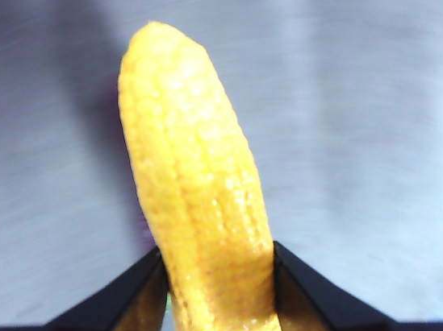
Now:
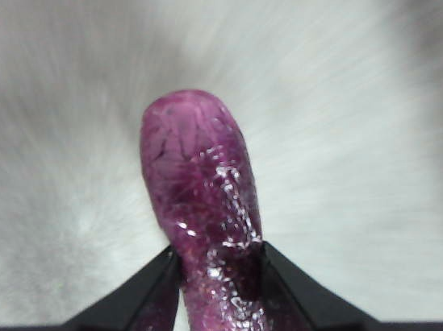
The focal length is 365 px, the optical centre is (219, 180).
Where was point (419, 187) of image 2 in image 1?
[277, 168]
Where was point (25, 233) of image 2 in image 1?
out of view
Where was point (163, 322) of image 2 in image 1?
on the gripper
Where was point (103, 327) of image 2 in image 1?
on the gripper
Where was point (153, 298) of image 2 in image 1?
on the gripper
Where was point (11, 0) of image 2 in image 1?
out of view
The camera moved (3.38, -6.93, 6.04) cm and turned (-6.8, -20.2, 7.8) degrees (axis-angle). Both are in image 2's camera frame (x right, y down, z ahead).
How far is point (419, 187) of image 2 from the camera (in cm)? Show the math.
Same point in image 1: (277, 168)
Lens distortion: small
Without the rotation = (277, 168) rotated by (6.8, 20.2, -7.8) degrees = (419, 101)
Shift in y = 101 - 187 = -86 px
Pixels from centre = 101 - 180 = -79 px
Depth = (focal length * move down - pixels from centre * move ahead) / shift = (365 * (-6.93) - (-79) * 6.04) / (-86) = (-2529.45 - (-477.16)) / (-86) = -2052.29 / (-86) = 23.9 cm
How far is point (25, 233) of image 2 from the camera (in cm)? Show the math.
Same point in image 1: out of view, so can't triangulate
Estimated depth ~ 19.6 cm
